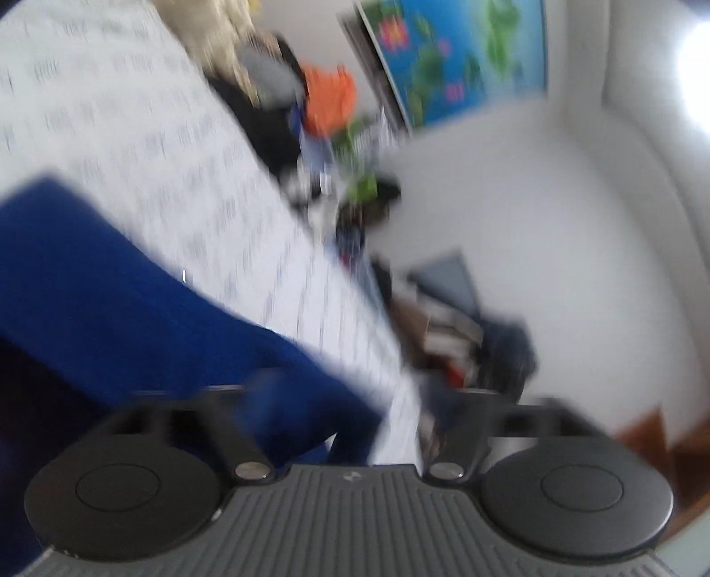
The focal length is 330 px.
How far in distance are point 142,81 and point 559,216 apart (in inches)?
107.38

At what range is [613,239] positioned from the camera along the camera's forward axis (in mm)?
1931

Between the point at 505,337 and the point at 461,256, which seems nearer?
the point at 505,337

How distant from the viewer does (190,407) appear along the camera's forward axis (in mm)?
83

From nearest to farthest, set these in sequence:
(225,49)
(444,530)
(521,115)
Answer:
1. (444,530)
2. (225,49)
3. (521,115)

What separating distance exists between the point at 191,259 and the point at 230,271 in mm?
69

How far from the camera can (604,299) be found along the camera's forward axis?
6.110ft

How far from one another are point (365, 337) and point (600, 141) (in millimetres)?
2809

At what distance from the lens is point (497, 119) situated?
2.404 metres

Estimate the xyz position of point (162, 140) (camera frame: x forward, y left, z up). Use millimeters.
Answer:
(326, 233, 193)

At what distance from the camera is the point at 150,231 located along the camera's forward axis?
27.5 centimetres

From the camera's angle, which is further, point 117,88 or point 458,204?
point 458,204

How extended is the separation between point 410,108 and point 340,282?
208.9 cm

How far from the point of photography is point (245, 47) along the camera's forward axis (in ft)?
2.026

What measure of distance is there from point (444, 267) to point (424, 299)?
2.302 ft

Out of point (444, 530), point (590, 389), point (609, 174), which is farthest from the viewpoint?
point (609, 174)

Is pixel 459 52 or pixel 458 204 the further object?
pixel 458 204

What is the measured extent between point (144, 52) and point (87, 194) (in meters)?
0.293

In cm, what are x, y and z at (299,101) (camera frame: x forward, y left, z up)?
(86.8, 15.6, 59.6)

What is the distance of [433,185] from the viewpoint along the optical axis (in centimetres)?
279.0

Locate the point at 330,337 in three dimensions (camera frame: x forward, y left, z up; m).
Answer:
(0.603, 0.037, -0.075)

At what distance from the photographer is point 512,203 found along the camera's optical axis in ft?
7.885

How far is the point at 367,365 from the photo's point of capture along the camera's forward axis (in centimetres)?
72.9
